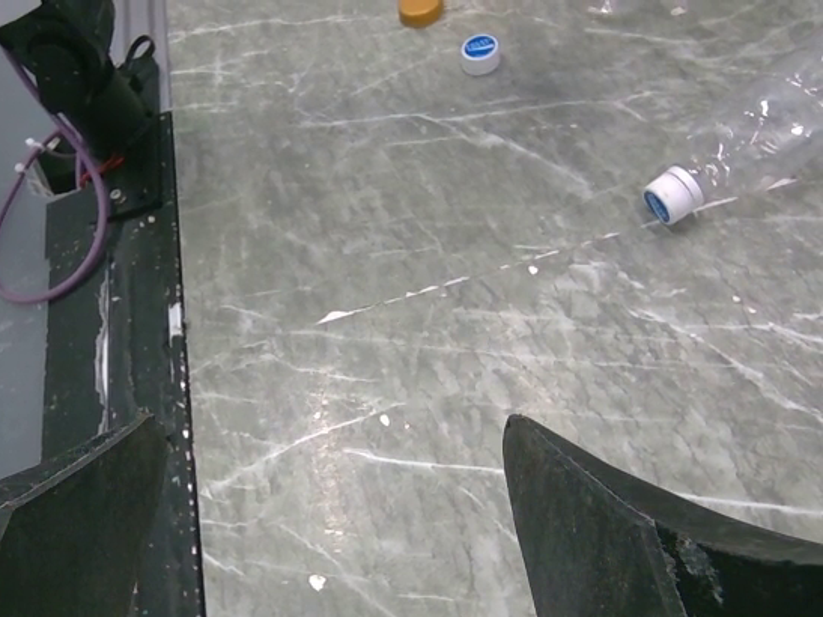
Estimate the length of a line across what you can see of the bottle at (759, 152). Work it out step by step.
Actual size: about 6.9 cm
Opposite edges: (722, 102), (781, 181)
Apparent size = sqrt((781 - 722)^2 + (181 - 102)^2) = 99 px
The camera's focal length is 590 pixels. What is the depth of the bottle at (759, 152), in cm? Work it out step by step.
Distance = focal length * actual size / apparent size = 590 * 6.9 / 99 = 41.1 cm
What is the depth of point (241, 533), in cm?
37.3
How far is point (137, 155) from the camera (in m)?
0.532
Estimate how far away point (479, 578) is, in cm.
32.8
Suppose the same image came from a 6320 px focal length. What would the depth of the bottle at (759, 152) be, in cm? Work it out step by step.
Distance = focal length * actual size / apparent size = 6320 * 6.9 / 99 = 440.5 cm
